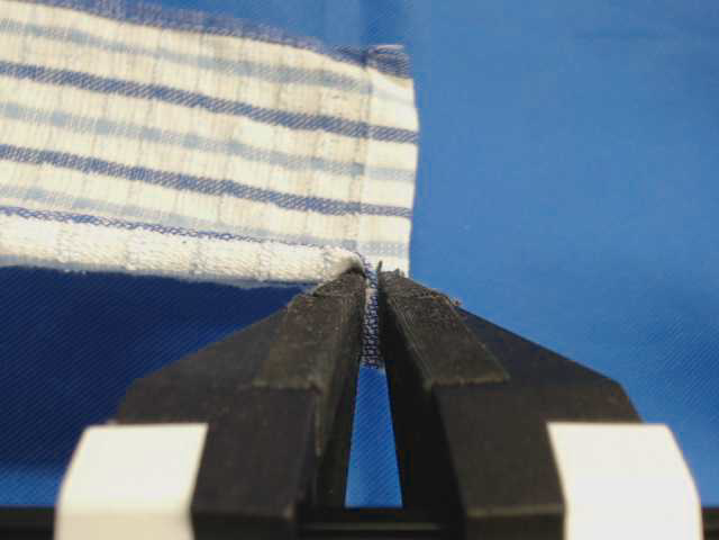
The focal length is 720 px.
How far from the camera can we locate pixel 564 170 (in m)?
0.24

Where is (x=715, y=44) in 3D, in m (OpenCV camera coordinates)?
(0.134, -0.080, 0.258)

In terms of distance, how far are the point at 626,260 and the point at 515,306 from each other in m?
0.04

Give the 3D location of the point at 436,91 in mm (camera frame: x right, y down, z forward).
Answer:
(30, -57, 236)

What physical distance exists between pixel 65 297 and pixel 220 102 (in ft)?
0.24

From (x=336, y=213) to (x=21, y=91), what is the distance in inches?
3.93

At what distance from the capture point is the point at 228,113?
0.722ft

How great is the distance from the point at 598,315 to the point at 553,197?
0.04 m

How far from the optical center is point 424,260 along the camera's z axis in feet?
0.73

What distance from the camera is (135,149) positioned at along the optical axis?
212 mm

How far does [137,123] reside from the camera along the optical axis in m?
0.21

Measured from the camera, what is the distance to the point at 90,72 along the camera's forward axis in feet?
0.70

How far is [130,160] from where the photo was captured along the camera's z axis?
0.692ft

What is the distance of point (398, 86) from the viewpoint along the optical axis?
0.763 feet

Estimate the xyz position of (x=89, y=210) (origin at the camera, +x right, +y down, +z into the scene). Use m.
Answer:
(-0.073, -0.016, 0.204)

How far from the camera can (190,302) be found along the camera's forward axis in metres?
0.21

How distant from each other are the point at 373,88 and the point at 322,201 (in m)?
0.04

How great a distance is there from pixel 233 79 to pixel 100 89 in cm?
4.0
